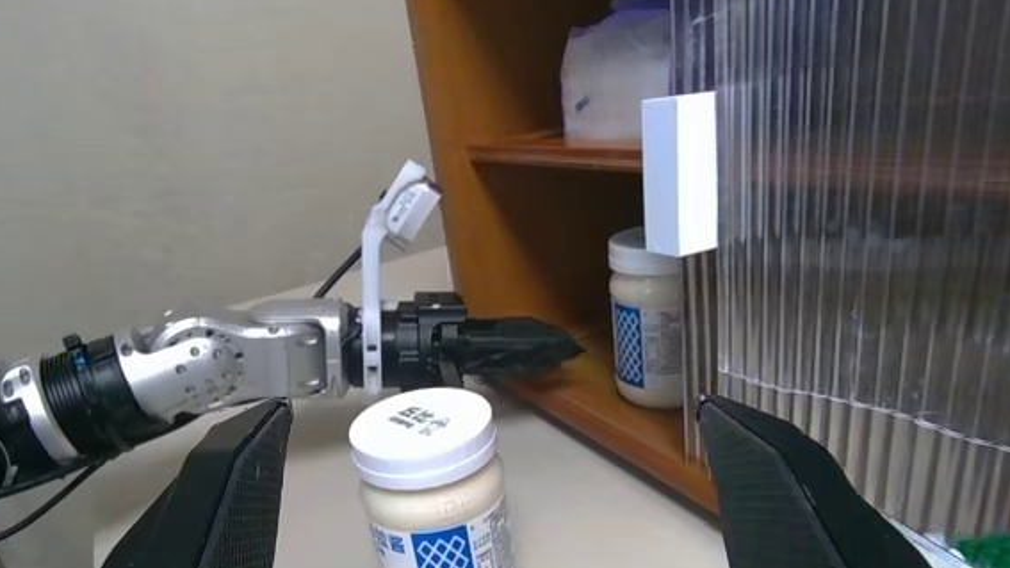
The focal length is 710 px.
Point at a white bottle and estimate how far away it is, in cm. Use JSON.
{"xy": [424, 453], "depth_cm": 25.6}
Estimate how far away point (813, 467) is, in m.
0.08
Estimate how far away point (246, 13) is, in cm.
89.9
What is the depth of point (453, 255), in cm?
46.1
